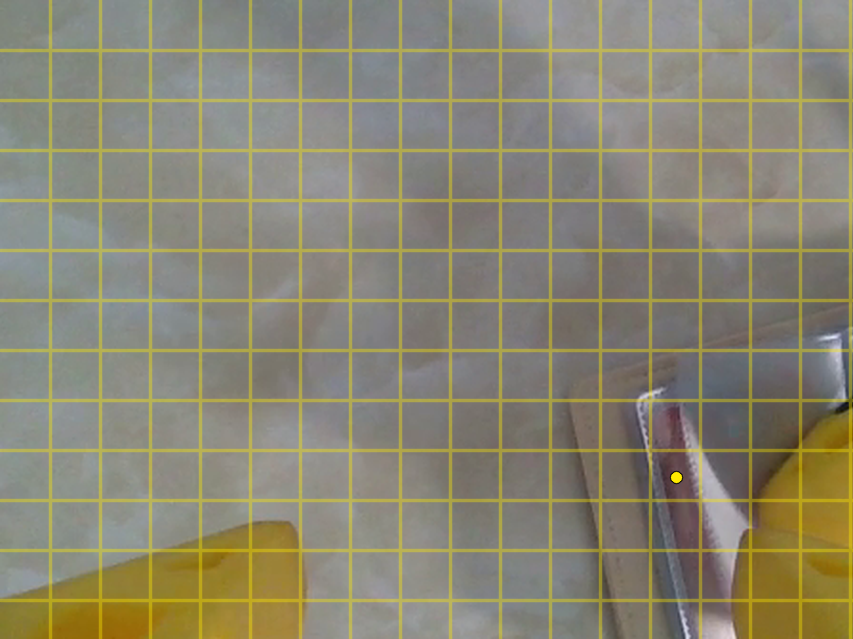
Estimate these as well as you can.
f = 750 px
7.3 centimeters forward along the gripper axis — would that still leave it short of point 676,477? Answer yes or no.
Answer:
yes
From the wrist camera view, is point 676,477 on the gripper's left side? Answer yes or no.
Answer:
no
